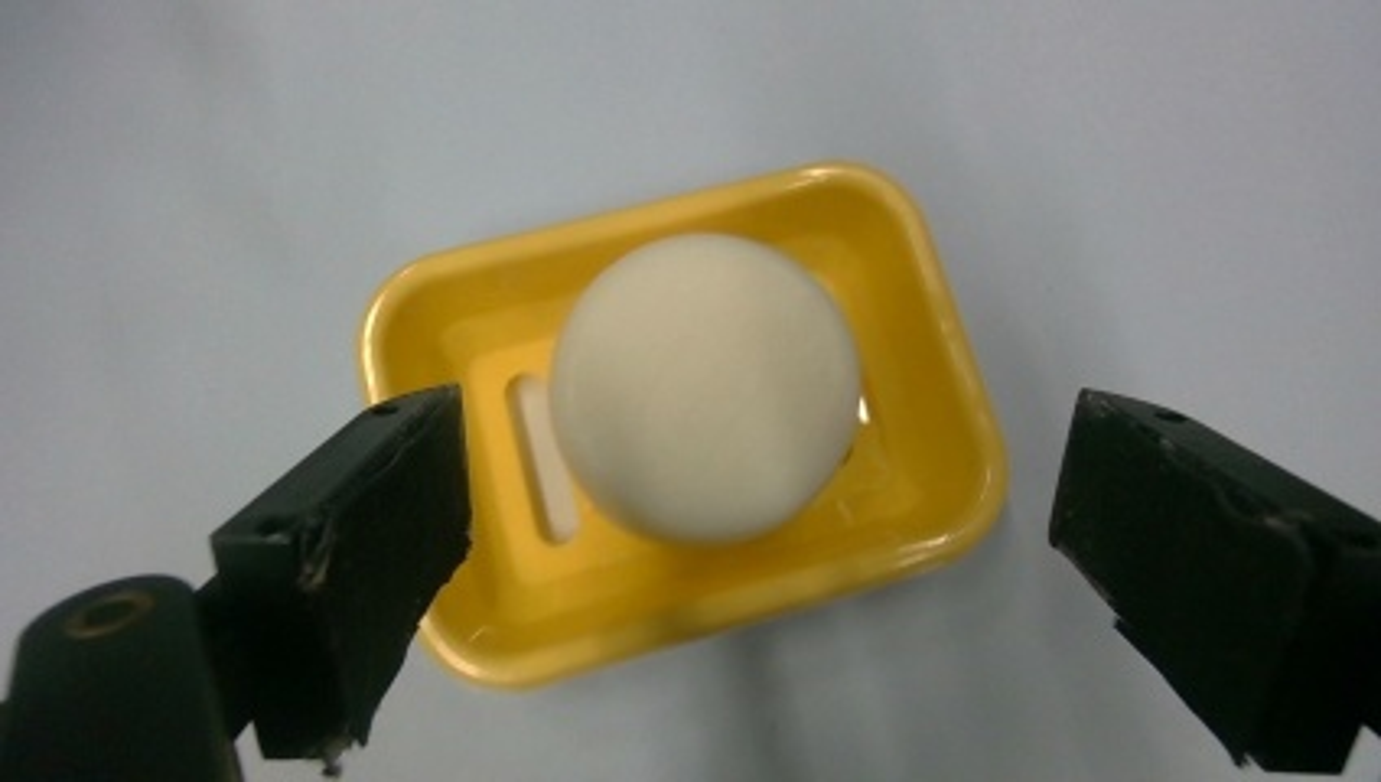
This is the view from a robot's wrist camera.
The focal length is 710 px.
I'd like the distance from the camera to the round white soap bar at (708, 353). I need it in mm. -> around 140 millimeters
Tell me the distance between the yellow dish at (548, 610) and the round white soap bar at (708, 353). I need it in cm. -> around 6.9 centimeters
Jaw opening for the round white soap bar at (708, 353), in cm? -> around 6.1 centimeters
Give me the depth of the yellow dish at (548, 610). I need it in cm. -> around 15.9 centimeters
